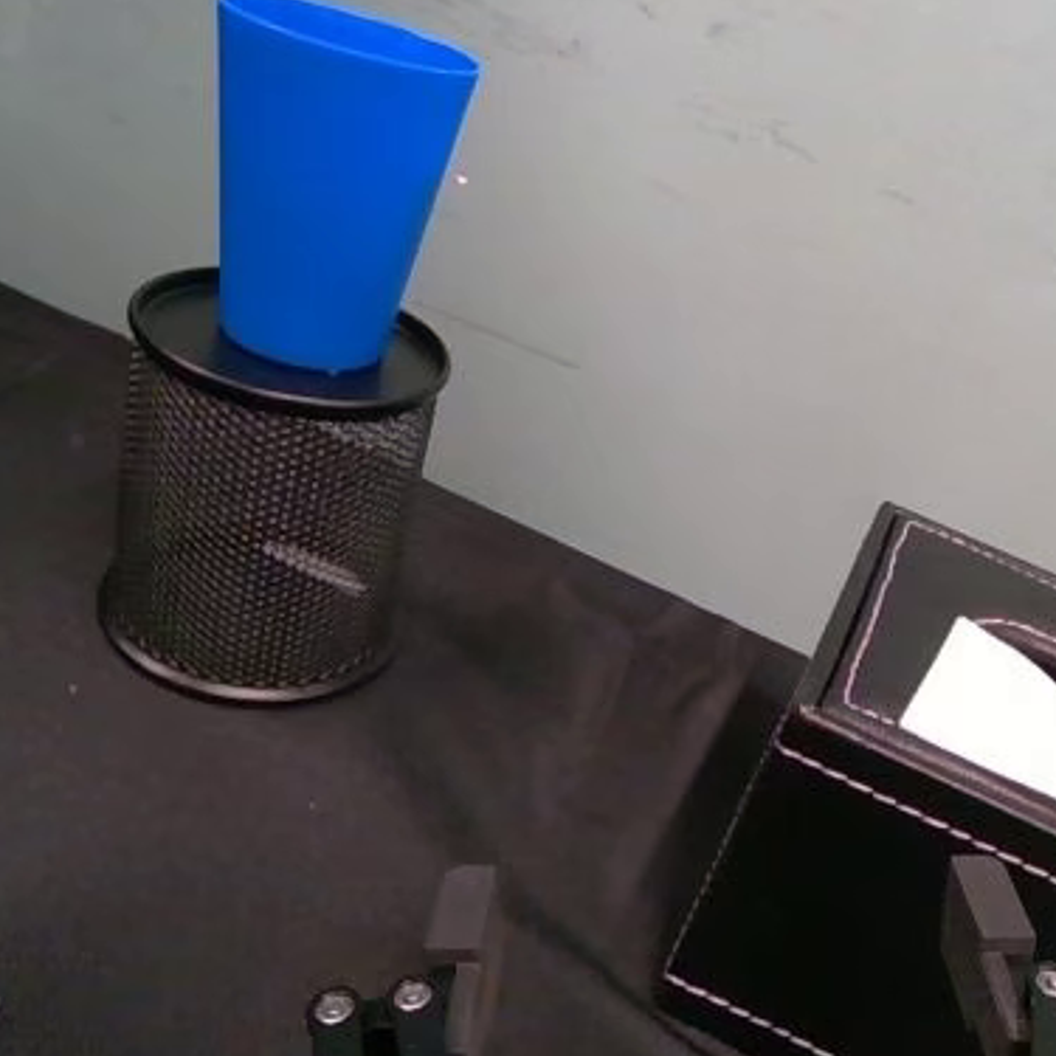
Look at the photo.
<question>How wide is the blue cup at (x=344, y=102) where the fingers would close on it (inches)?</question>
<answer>I'd put it at 2.0 in.</answer>
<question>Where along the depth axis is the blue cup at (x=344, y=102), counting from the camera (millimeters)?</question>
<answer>Somewhere near 248 mm.</answer>
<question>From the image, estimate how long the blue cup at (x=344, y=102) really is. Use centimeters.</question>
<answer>around 9.4 cm</answer>
